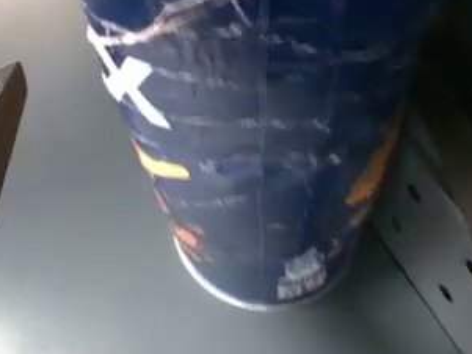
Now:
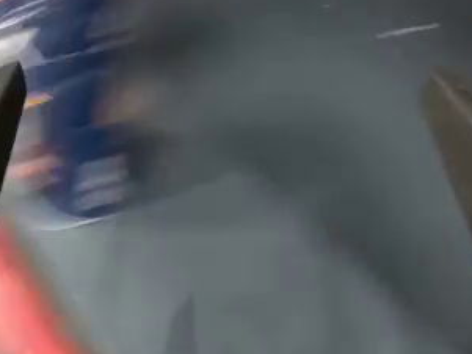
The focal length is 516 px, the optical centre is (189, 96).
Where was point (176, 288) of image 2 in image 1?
out of view
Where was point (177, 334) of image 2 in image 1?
out of view
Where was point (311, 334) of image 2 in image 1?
out of view
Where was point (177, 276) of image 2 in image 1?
out of view
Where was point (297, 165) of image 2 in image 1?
out of view
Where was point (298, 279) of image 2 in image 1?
out of view
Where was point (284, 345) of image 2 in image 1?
out of view
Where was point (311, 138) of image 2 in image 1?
out of view
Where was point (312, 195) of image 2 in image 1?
out of view
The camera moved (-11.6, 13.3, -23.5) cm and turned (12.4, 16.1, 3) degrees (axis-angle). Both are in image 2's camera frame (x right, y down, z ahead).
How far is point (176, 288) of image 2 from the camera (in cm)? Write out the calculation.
Same point in image 1: out of view, so can't triangulate
Depth ≈ 26.3 cm
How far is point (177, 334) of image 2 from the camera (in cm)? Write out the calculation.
Same point in image 1: out of view, so can't triangulate
Depth ≈ 24.7 cm
